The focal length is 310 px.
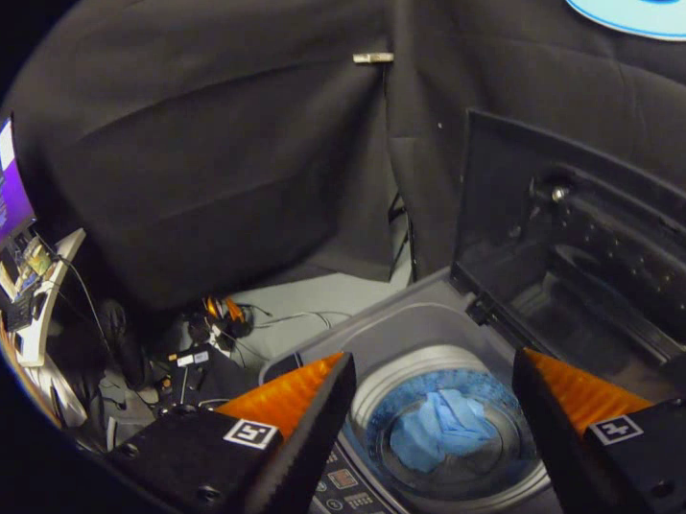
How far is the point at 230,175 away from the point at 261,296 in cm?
60.1

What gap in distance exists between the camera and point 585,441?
0.057 meters

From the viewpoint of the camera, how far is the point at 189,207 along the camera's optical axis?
0.842 metres

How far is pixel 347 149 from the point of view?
0.848 meters

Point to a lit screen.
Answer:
[6, 194]

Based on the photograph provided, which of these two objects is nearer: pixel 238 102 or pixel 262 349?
pixel 238 102

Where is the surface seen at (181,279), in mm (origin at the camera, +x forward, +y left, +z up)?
(1022, 591, -99)

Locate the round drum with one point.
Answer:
(477, 477)

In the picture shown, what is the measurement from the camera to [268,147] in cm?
78.9

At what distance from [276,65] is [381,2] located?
32.9 centimetres

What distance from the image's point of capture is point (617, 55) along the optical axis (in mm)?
222

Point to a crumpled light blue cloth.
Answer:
(438, 434)

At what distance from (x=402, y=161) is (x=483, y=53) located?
1.391 feet

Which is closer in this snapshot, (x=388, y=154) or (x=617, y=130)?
(x=617, y=130)

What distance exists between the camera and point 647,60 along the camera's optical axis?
0.598 ft

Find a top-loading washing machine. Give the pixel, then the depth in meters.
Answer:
(399, 328), 0.328 meters

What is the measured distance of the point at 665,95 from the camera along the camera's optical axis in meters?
0.189

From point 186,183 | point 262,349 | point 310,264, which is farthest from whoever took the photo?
point 310,264

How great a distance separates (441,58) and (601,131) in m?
0.450

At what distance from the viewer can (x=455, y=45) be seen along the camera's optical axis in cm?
52.5

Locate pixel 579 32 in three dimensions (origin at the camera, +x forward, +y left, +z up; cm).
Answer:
(25.2, -32.7, 40.6)
